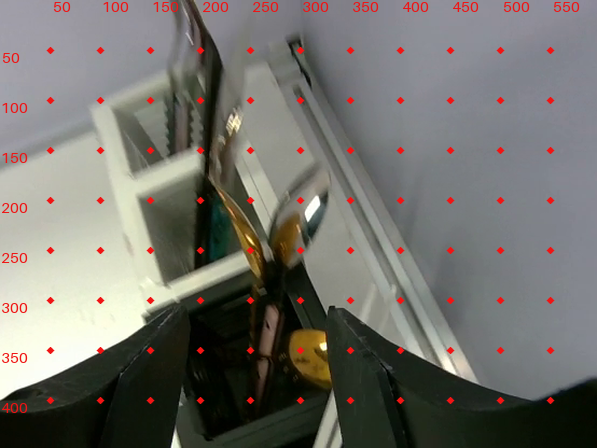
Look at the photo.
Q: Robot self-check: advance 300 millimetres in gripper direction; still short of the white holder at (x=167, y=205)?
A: no
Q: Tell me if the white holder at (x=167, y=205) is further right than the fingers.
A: no
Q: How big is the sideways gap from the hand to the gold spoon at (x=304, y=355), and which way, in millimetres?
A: Around 28 millimetres to the right.
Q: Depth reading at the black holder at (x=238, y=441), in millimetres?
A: The camera is 234 millimetres from the black holder at (x=238, y=441).
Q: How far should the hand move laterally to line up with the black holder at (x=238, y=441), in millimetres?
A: Roughly 9 millimetres to the left.
